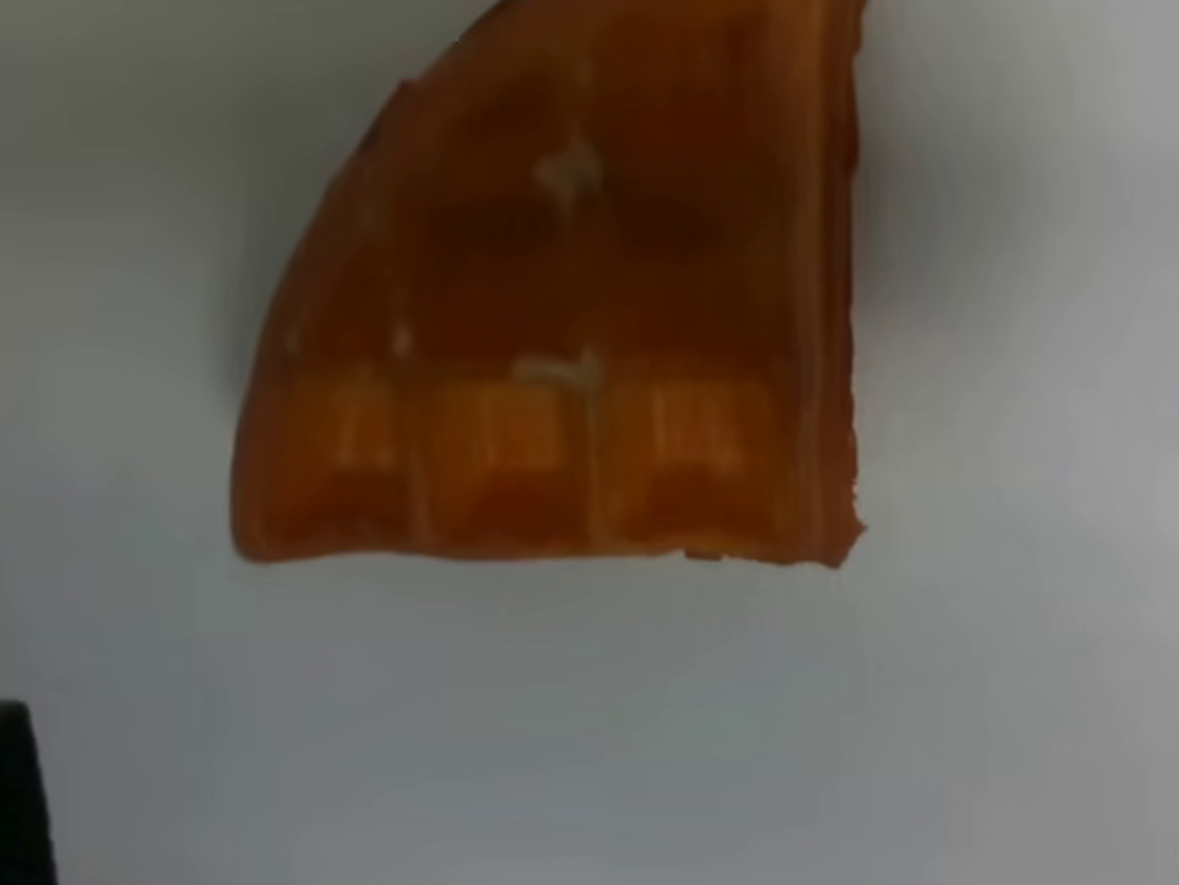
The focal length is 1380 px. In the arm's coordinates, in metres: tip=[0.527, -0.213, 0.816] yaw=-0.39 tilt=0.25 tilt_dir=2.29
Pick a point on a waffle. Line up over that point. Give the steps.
Waffle: at (556, 331)
Where the gripper would land: (739, 559)
Error right in the picture ≈ -0.022 m
Error up in the picture ≈ 0.031 m
Picture right, in the arm's axes = (cos(yaw), sin(yaw)) = (cos(-0.39), sin(-0.39)) = (0.925, -0.380)
Picture up, in the arm's axes = (-sin(yaw), cos(yaw)) = (0.380, 0.925)
Move = error right · picture right + error up · picture up = -0.022 · (0.925, -0.380) + 0.031 · (0.380, 0.925) = (-0.009, 0.037) m
New position = tip + move = (0.527, -0.213) + (-0.009, 0.037) = (0.518, -0.176) m
Length of the move = √((-0.009)² + 0.037²) = 0.038 m
Already lined up (within 0.02 m)? 0.038 ≥ 0.02, so no
